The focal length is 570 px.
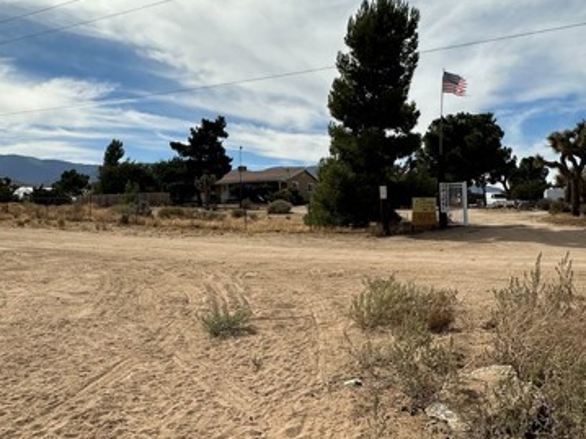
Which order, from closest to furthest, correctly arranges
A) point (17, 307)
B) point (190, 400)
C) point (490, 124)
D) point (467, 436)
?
point (467, 436) → point (190, 400) → point (17, 307) → point (490, 124)

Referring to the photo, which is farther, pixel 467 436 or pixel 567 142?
pixel 567 142

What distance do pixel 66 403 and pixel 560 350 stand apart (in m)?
4.30

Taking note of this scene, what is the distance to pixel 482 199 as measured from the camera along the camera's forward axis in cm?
6715

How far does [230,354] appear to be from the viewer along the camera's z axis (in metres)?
6.48

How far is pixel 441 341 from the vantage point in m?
6.08

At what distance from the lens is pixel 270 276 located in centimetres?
1138

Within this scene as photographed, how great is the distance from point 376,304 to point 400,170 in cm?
1843

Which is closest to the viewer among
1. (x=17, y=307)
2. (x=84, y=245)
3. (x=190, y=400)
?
(x=190, y=400)

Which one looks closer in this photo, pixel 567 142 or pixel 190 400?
pixel 190 400

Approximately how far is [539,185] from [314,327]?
7423cm

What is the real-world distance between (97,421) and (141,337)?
2495 mm

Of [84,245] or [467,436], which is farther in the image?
[84,245]

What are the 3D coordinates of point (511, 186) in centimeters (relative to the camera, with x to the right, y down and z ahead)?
(3022, -460, 7839)

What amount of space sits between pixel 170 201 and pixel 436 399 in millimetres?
59655

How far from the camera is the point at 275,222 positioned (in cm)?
3015

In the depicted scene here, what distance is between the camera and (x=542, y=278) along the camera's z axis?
974cm

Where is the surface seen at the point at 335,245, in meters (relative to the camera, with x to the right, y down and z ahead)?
(1.34, 0.81, 17.99)

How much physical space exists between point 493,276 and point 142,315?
20.4 feet

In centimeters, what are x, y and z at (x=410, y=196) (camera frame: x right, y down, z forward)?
(508, -101, 2447)

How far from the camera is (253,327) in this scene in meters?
7.55

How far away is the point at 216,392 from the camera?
17.8 ft

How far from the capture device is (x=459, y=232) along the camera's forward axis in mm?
21558
